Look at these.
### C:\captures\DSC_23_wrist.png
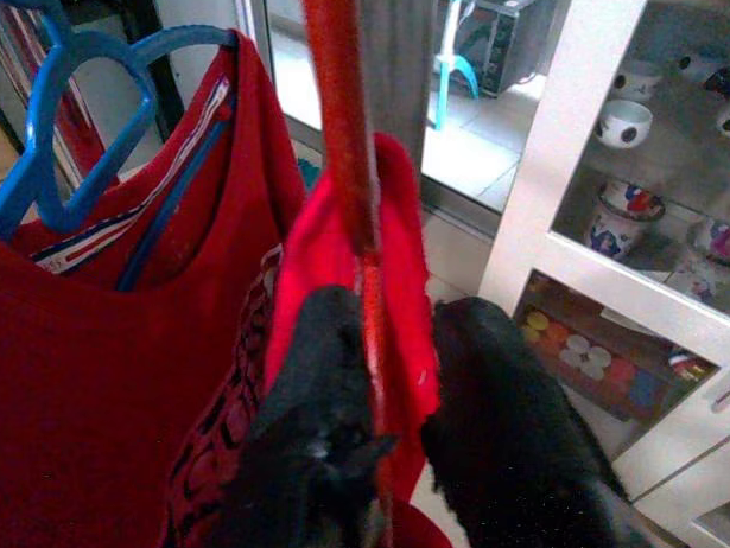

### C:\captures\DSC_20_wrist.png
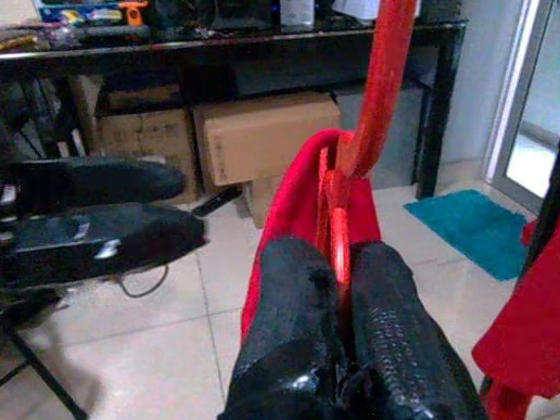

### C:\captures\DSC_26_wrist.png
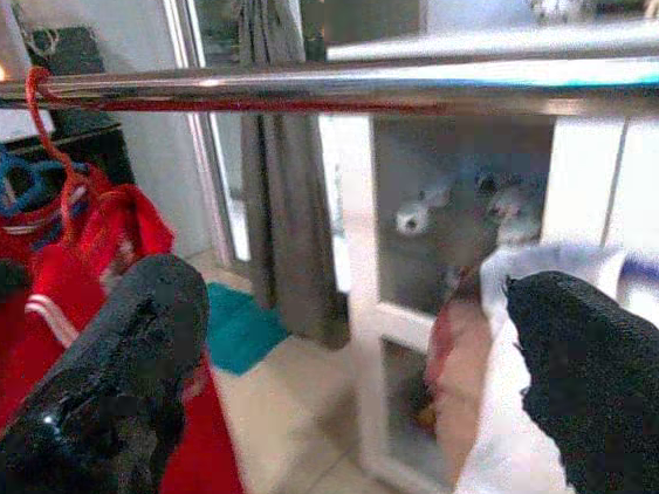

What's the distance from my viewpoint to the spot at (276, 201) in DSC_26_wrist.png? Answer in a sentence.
The camera's distance to the spot at (276, 201) in DSC_26_wrist.png comes out to 116.5 cm.

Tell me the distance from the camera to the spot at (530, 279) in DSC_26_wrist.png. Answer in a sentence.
The spot at (530, 279) in DSC_26_wrist.png has a depth from the camera of 10.0 cm.

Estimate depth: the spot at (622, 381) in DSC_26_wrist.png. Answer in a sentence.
The spot at (622, 381) in DSC_26_wrist.png has a depth from the camera of 7.2 cm.

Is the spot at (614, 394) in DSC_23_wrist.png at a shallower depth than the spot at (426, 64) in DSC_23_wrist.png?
Yep

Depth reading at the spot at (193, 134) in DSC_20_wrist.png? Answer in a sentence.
The z-distance from the camera to the spot at (193, 134) in DSC_20_wrist.png is 152.8 cm.

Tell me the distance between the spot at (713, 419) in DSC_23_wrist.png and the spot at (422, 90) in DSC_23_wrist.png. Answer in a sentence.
The 3D distance between the spot at (713, 419) in DSC_23_wrist.png and the spot at (422, 90) in DSC_23_wrist.png comes to 71.5 cm.

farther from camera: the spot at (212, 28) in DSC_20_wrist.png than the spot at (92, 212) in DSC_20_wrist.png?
Yep

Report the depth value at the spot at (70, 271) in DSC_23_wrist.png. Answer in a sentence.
The spot at (70, 271) in DSC_23_wrist.png sits 18.4 cm from the camera.

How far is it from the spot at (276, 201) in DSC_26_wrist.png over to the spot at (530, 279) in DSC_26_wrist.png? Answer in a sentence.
Measured point to point, the spot at (276, 201) in DSC_26_wrist.png and the spot at (530, 279) in DSC_26_wrist.png are 108.6 cm apart.

